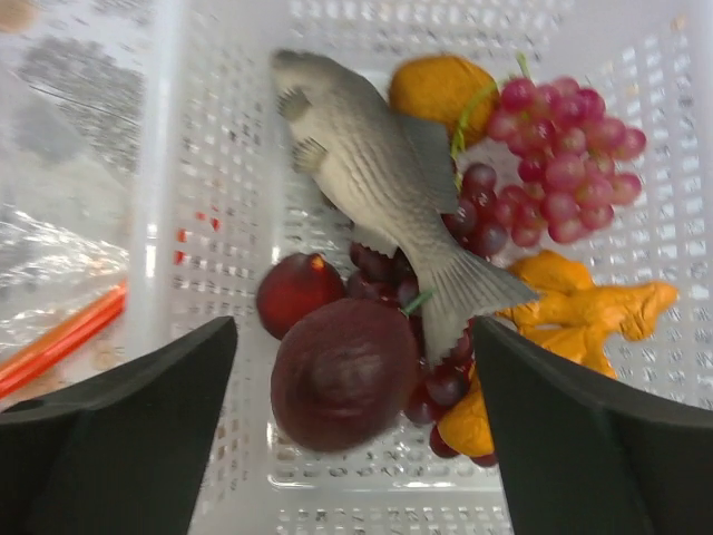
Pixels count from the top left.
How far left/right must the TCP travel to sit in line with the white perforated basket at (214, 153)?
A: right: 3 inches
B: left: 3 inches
B
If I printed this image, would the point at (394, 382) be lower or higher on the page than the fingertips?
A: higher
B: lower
B
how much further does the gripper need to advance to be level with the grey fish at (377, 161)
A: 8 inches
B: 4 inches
B
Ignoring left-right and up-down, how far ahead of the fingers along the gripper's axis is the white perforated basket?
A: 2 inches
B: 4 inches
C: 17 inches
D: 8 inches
B
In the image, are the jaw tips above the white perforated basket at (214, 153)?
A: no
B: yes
A
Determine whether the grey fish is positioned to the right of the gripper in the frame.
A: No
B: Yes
B
